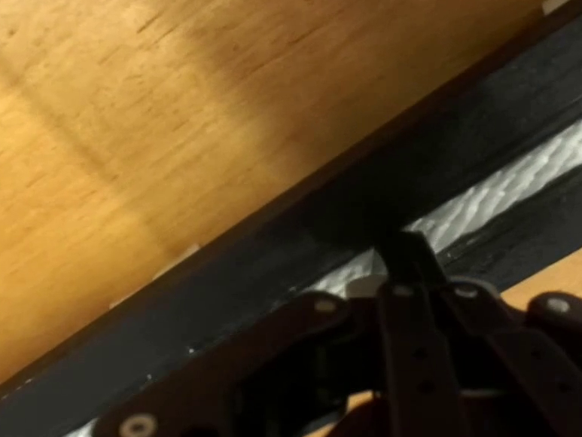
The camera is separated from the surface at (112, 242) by 23.5 centimetres.
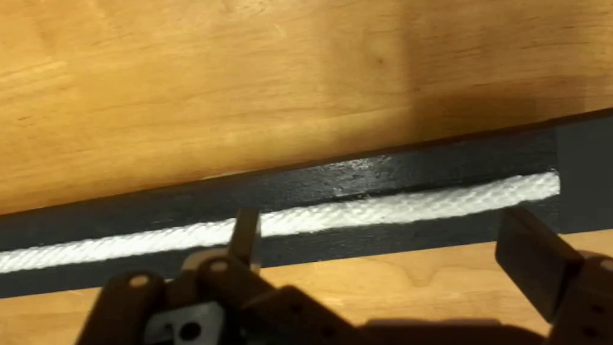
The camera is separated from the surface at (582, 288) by 10.0 centimetres.
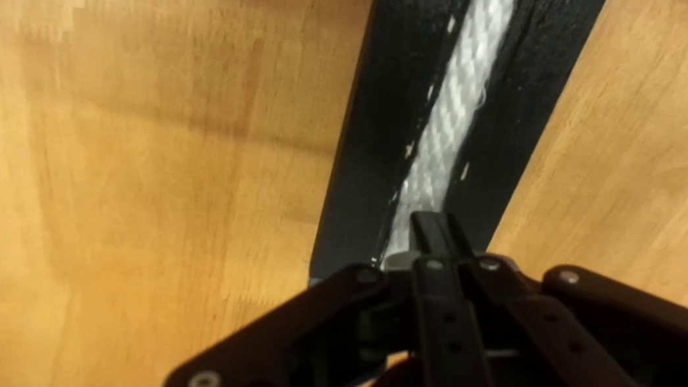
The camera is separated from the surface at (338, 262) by 19.4 centimetres.
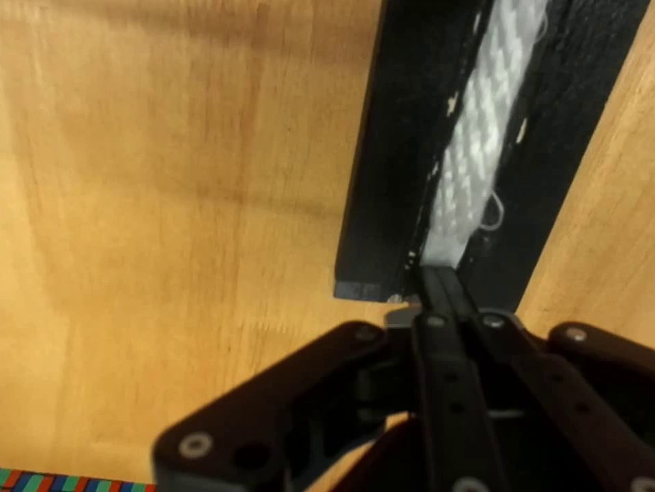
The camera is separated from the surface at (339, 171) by 21.3 centimetres.
